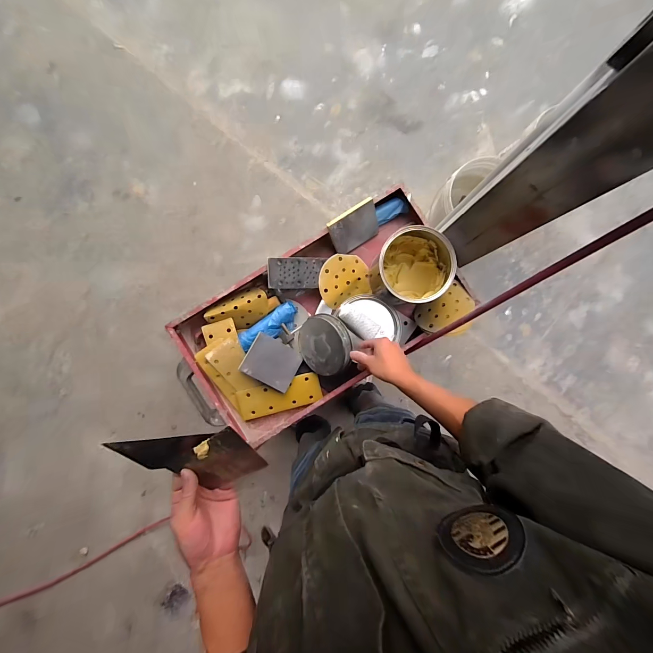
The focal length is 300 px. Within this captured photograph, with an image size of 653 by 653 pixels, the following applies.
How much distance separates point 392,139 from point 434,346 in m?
0.976

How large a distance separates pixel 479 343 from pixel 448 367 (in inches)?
7.18

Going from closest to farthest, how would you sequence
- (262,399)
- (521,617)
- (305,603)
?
(521,617) < (305,603) < (262,399)

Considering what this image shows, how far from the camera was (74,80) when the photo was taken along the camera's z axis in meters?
1.364

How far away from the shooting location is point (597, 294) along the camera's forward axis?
53.26 inches

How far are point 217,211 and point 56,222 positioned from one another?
0.737 meters

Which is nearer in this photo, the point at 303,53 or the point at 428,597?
the point at 428,597

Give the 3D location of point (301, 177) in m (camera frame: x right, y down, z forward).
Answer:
(-0.121, -0.714, 1.429)

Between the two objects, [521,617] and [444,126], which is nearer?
[521,617]

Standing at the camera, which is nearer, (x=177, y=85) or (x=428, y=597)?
(x=428, y=597)

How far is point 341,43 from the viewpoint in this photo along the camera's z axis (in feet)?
4.554

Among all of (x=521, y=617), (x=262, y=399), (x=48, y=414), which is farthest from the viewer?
(x=48, y=414)

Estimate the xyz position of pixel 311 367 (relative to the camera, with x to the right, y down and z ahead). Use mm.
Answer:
(-35, 94, 689)

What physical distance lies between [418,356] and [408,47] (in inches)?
55.47

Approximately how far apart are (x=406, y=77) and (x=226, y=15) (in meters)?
0.897

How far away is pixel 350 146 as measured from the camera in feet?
4.634

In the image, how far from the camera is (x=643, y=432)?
134.3 centimetres

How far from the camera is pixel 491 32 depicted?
1.440 m

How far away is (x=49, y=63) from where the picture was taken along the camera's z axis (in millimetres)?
1351

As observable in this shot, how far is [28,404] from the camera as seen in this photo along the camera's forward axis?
1.266 meters

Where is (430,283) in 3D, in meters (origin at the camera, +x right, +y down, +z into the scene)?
(0.249, -0.103, 0.710)

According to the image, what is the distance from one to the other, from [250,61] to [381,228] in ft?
4.206

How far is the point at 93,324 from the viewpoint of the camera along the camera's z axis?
1380 mm
